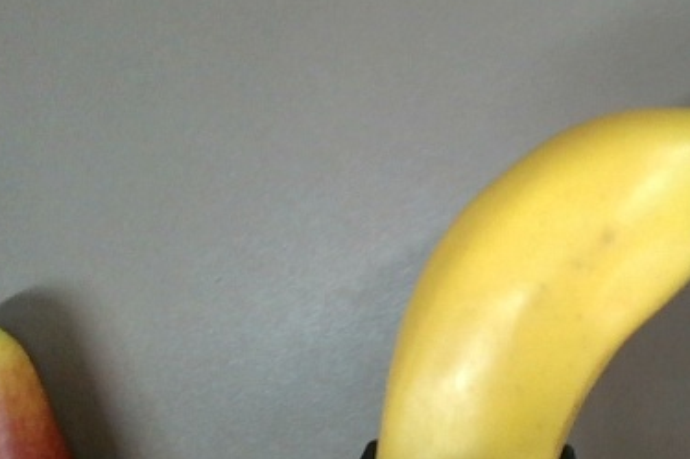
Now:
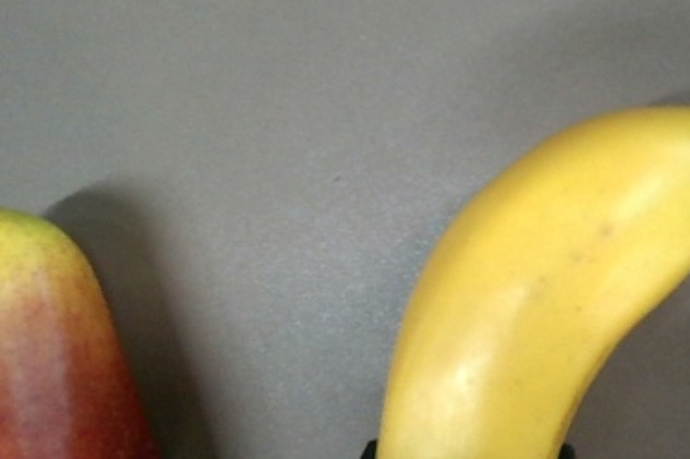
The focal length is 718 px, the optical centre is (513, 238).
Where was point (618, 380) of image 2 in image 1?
hidden
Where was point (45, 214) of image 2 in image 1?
out of view
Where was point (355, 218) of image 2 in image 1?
[232, 309]
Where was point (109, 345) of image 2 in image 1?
[42, 417]
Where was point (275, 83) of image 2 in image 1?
[167, 208]
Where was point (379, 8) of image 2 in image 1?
[242, 151]
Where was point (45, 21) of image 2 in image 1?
out of view
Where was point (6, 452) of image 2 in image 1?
out of view
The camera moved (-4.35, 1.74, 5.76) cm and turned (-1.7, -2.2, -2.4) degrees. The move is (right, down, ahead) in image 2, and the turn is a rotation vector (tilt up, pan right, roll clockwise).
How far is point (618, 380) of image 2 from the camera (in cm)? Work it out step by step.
Same point in image 1: hidden, so can't triangulate
Estimated depth ~ 16.9 cm
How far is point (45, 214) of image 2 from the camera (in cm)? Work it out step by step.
Same point in image 1: out of view, so can't triangulate
Estimated depth ~ 19.2 cm
